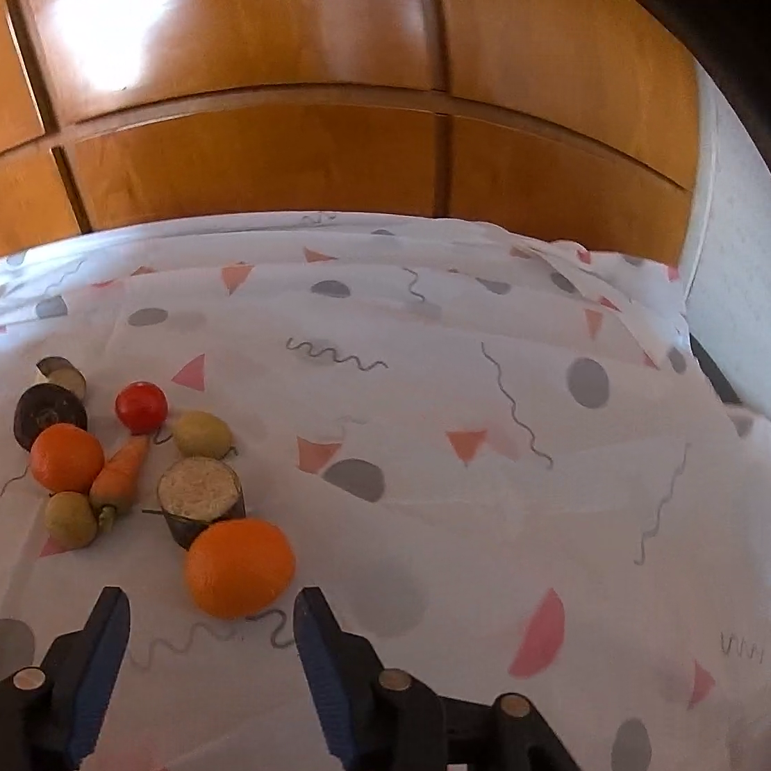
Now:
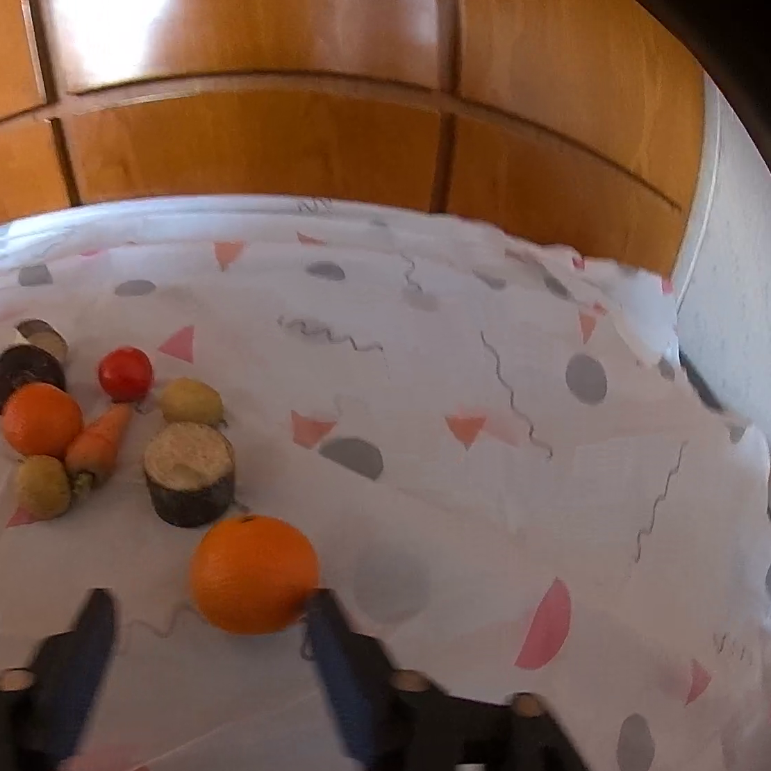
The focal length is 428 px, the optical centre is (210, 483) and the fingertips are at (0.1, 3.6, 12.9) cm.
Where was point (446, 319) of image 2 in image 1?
[449, 330]
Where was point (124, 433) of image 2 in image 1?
[142, 465]
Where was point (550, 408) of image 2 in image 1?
[552, 416]
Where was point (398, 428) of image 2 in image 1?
[400, 446]
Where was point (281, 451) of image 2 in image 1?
[287, 477]
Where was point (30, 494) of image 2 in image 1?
[58, 526]
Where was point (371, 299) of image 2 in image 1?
[376, 314]
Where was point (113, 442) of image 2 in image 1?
[132, 476]
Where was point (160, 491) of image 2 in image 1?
[175, 521]
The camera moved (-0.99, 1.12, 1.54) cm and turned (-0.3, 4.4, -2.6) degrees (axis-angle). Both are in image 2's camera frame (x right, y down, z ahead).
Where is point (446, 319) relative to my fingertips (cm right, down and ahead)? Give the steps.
Same point in image 1: (449, 330)
Lens distortion: large, but it has little effect on this depth
Without the rotation = (449, 330) rotated by (0.3, -4.4, 2.6) degrees = (414, 343)
Shift in x = 414 - 446 = -32 px
Pixels from centre = 414 - 210 = 204 px
Depth = (focal length * move right - pixels from centre * move ahead) / shift = (428 * (-0.99) - 204 * 1.54) / (-32) = (-423.72 - 314.16) / (-32) = -737.88 / (-32) = 23.1 cm
Right of the camera ~ 15.3 cm
Down from the camera ~ -10.6 cm
From the fingertips = (right, down, depth) - fingertips = (15.3, -10.6, 23.1) - (0.1, 3.6, 12.9) = (15.2, -14.2, 10.2) cm
Between the fingers? no
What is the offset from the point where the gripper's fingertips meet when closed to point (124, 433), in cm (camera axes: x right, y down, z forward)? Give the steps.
Same point in image 1: (142, 465)
Lens distortion: small
Without the rotation = (142, 465) rotated by (0.3, -4.4, 2.6) degrees = (109, 459)
Shift in y = 459 - 433 = 26 px
Pixels from centre = 459 - 483 = -24 px
Depth = (focal length * move down - pixels from centre * move ahead) / shift = (428 * 1.12 - (-24) * 1.54) / 26 = (479.36 - (-36.96)) / 26 = 516.32 / 26 = 19.9 cm
Right of the camera = (x - centre x) * depth / focal length = (124 - 210) * 19.9 / 428 = -4.0 cm
Down from the camera = (y - centre y) * depth / focal length = (433 - 483) * 19.9 / 428 = -2.3 cm
From the fingertips = (right, down, depth) - fingertips = (-4.0, -2.3, 19.9) - (0.1, 3.6, 12.9) = (-4.1, -5.9, 7.0) cm
Between the fingers? no
